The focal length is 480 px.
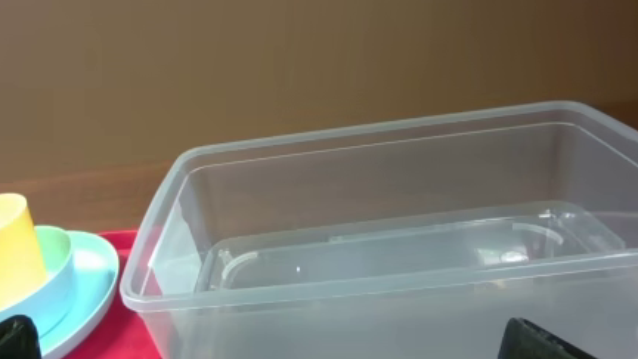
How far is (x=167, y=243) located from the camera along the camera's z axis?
306mm

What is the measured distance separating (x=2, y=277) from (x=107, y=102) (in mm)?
307

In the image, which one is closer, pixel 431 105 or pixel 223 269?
pixel 223 269

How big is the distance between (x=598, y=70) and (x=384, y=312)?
0.515 metres

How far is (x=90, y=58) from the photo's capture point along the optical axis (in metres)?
0.556

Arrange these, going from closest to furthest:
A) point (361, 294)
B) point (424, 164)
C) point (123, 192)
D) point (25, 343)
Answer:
point (25, 343) < point (361, 294) < point (424, 164) < point (123, 192)

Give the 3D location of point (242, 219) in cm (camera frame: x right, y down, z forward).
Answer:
(-6.6, 3.4, 41.1)

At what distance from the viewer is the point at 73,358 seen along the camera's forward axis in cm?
32.8

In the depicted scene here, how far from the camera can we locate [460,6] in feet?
1.830

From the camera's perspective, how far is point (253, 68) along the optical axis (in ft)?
1.895

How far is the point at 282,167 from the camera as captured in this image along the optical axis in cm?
38.7

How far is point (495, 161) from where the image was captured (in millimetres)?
398

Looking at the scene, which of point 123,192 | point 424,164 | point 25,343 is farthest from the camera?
point 123,192

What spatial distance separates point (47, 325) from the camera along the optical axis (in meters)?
0.331

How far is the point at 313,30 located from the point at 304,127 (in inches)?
4.87

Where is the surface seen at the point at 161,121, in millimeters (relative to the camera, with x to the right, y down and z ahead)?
(-204, -75, 602)

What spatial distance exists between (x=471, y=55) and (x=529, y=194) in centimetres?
23.7

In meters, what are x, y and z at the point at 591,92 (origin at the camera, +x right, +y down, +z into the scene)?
(0.331, -0.107, 0.617)

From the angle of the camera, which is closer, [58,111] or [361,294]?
[361,294]

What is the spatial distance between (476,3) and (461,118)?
0.240 m

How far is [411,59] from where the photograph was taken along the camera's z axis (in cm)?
58.5

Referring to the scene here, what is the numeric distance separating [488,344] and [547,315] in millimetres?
32

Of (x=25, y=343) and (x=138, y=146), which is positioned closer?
(x=25, y=343)
